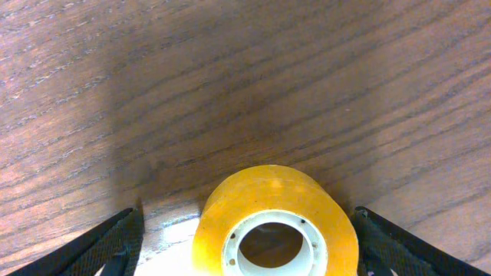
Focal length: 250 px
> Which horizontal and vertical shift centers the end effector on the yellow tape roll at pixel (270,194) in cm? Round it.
right: 1 cm, up: 2 cm
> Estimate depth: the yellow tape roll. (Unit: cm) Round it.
8 cm
